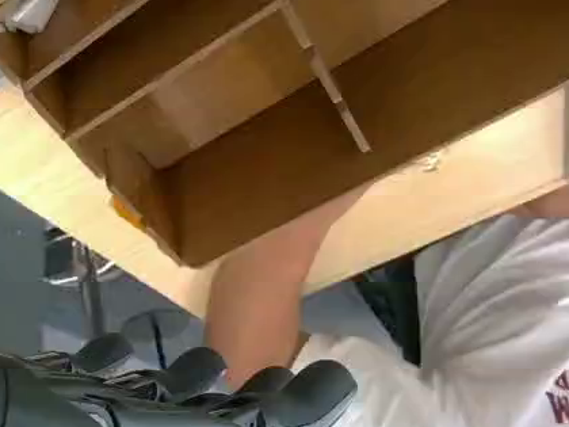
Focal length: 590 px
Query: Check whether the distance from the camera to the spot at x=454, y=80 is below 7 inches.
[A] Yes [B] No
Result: [B] No
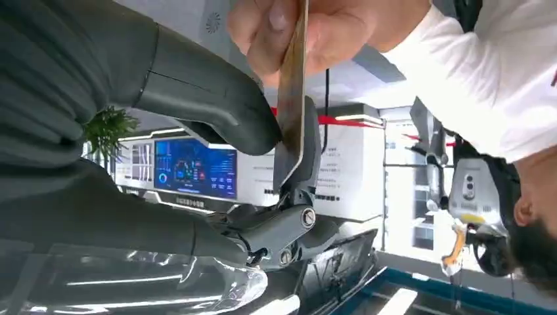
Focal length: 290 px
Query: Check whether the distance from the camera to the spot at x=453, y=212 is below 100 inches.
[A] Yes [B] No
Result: [A] Yes
